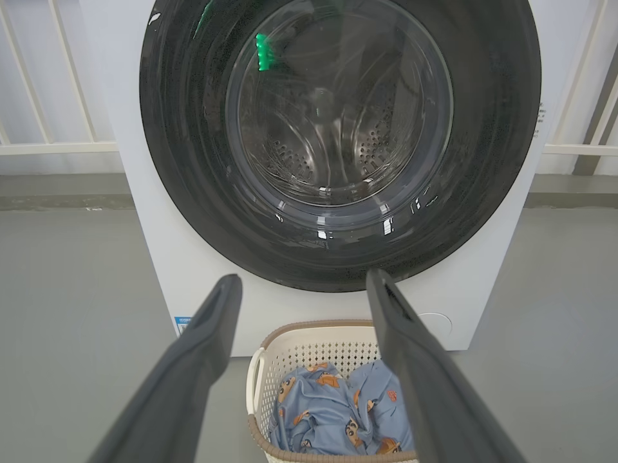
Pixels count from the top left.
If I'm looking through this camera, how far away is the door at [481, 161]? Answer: roughly 0.411 m
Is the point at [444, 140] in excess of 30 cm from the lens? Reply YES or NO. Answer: YES
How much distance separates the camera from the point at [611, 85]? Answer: roughly 1.201 m
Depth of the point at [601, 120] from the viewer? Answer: roughly 1.273 m
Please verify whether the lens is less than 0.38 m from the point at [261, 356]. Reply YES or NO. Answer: NO
